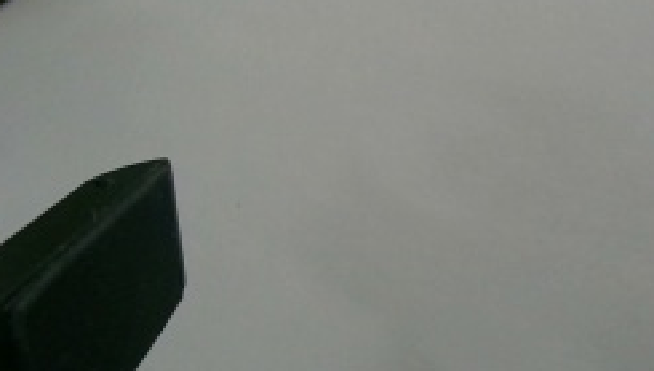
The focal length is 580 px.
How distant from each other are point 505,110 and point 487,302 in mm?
85

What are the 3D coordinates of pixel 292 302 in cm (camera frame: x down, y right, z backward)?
(4.3, -1.2, -22.2)

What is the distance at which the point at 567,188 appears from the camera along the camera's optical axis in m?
0.211

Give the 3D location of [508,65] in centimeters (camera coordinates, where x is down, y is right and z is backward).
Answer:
(-5.4, 8.1, -25.0)

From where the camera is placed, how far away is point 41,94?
1.085ft

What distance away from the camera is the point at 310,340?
0.212 m

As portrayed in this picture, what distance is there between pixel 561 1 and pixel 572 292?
146mm

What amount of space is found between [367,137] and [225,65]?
0.310 ft

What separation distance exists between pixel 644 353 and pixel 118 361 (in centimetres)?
16.1

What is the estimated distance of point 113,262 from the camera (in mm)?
78

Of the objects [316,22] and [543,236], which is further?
[316,22]

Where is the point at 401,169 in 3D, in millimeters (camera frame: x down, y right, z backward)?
(-7, 31, -238)

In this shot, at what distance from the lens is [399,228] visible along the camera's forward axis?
0.224 metres

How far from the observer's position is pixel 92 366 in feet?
0.241

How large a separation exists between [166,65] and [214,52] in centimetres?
2.7

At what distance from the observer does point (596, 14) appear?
9.86 inches

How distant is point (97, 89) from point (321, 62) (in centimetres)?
12.4

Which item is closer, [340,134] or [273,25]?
[340,134]

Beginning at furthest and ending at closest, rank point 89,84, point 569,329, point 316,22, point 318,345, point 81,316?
point 89,84 → point 316,22 → point 318,345 → point 569,329 → point 81,316

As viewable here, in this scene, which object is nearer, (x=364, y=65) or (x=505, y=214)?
(x=505, y=214)

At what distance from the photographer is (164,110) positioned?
29.8 cm

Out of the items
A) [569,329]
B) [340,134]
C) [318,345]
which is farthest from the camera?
[340,134]

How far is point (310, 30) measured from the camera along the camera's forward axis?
0.980 feet
